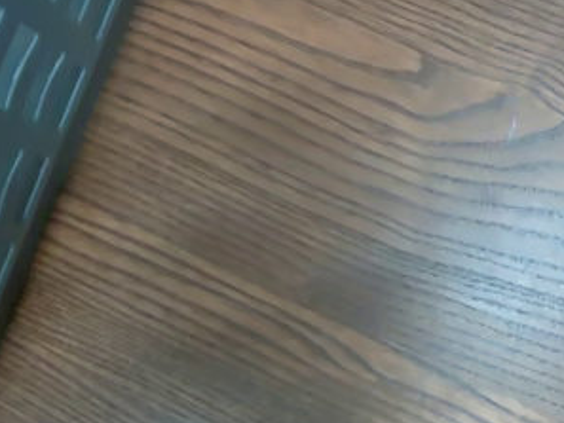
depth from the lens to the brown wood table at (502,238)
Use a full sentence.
In this image, the depth of the brown wood table at (502,238) is roughly 265 mm.

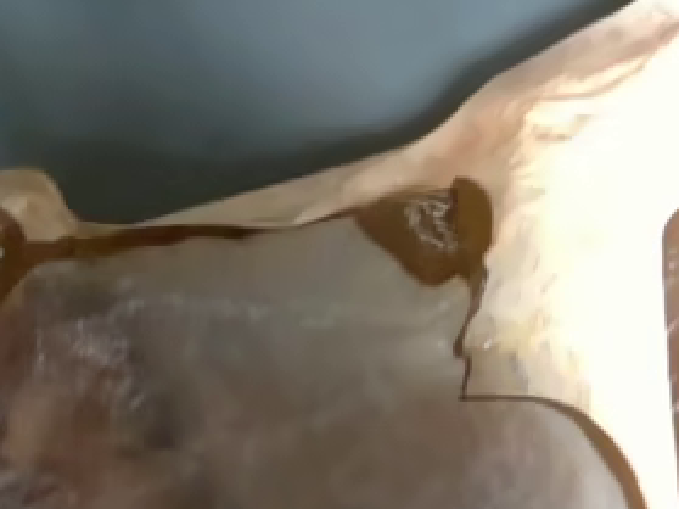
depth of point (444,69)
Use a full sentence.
In this image, the depth of point (444,69) is roughly 150 mm.

